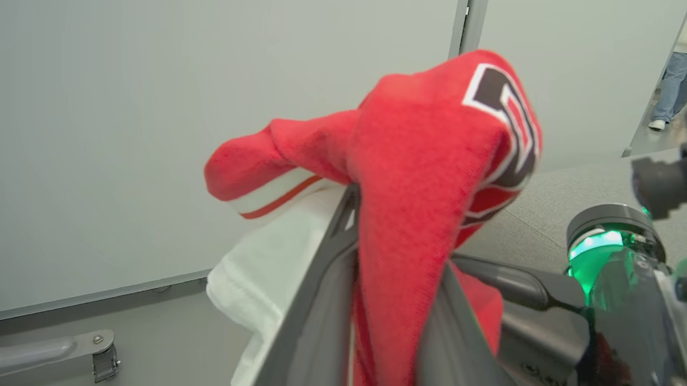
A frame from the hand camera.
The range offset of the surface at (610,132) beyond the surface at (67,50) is 63.8 cm.
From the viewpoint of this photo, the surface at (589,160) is 112.9 cm away.
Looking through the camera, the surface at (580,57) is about 85.2 cm away.
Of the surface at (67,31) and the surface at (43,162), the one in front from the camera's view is the surface at (67,31).
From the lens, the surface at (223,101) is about 57.3 cm away.
